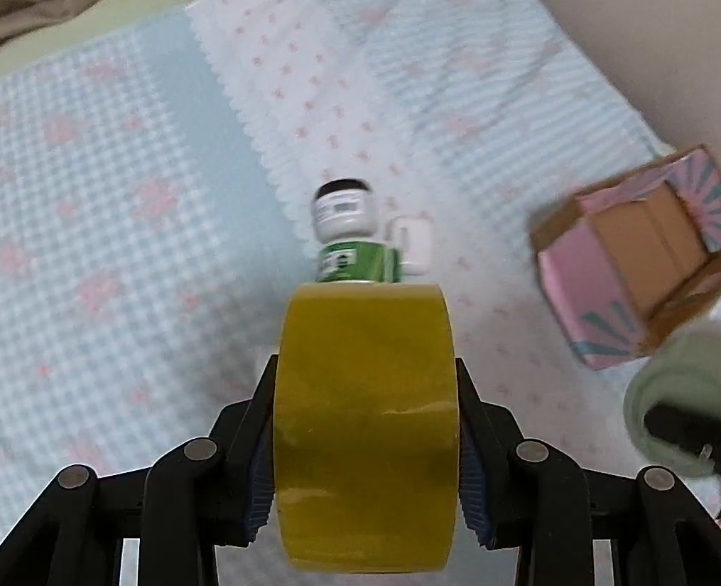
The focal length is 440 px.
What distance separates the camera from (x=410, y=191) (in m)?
0.44

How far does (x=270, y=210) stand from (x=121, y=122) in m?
0.20

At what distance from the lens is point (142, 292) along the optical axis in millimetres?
356

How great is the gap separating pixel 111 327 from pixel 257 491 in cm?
33.2

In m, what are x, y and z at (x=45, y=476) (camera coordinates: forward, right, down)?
(0.287, -0.275, 0.166)

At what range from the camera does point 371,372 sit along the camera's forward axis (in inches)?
3.63

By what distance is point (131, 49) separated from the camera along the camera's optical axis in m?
0.41

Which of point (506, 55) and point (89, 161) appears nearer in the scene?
point (89, 161)

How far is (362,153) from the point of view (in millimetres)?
439

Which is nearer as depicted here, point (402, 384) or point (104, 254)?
point (402, 384)

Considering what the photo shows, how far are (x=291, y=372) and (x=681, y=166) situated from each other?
0.63 metres

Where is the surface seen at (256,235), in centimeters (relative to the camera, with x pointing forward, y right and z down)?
(39.3, -9.6, -5.2)

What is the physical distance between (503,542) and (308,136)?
0.43 metres

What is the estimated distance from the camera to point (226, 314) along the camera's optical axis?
0.37 metres

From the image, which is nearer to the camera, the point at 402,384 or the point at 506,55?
the point at 402,384

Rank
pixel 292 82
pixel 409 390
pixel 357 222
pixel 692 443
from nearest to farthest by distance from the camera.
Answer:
pixel 409 390 < pixel 692 443 < pixel 357 222 < pixel 292 82

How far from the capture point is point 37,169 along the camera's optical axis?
352mm

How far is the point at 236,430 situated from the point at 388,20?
56.8cm

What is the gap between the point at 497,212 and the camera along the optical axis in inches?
17.97

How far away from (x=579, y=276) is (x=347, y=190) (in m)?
0.24

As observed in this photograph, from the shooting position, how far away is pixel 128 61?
40.4 cm

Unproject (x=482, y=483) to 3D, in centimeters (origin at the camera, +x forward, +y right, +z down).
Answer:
(7.4, 2.2, 3.5)

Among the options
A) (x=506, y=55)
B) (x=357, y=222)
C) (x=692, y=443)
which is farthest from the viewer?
(x=506, y=55)
